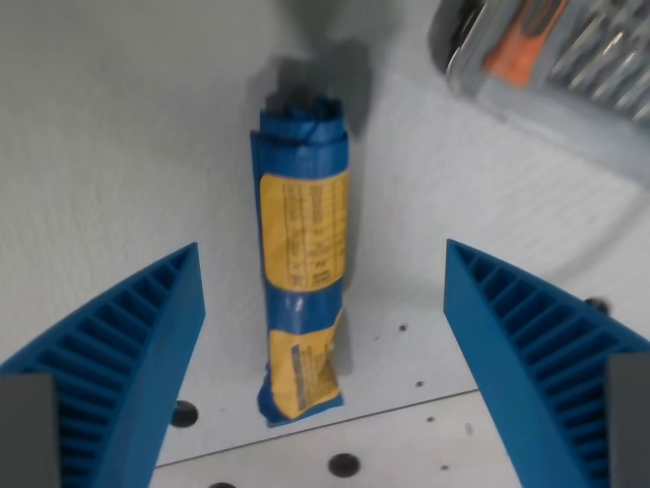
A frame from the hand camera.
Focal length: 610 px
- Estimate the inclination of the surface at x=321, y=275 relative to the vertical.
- 68°
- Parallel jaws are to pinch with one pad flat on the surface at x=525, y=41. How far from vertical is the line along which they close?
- 2°
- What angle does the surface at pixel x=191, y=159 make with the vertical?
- 90°
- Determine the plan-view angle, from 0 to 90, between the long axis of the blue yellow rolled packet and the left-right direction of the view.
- 90°
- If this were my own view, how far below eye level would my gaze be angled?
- 63°
